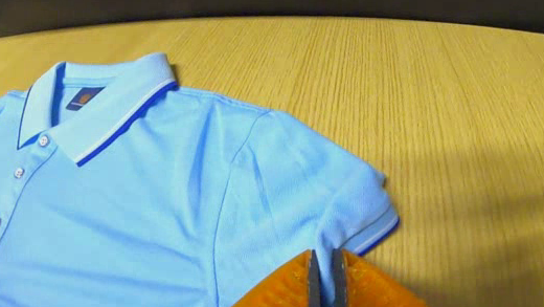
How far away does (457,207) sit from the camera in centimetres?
15.8

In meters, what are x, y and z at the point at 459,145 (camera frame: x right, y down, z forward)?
(0.115, -0.003, 0.183)

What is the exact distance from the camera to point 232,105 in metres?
0.233

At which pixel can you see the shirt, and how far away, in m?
(116, 218), 0.186 m

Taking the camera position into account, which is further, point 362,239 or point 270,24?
point 270,24

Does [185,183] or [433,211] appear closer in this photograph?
[433,211]

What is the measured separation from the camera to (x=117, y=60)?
307mm

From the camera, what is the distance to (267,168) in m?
0.193

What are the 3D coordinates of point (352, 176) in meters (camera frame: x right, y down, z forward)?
(0.042, 0.014, 0.173)

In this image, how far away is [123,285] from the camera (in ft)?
0.516

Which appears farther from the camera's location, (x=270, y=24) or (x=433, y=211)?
(x=270, y=24)

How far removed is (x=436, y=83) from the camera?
0.720 ft

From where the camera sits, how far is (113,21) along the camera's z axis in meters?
0.362

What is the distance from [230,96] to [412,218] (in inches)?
6.24

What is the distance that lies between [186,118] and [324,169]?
11.0 cm

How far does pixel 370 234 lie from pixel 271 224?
5.0 centimetres

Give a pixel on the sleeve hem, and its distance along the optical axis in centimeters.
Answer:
(378, 228), 15.7 centimeters

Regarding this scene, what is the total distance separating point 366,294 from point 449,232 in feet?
0.234

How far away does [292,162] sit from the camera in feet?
0.623
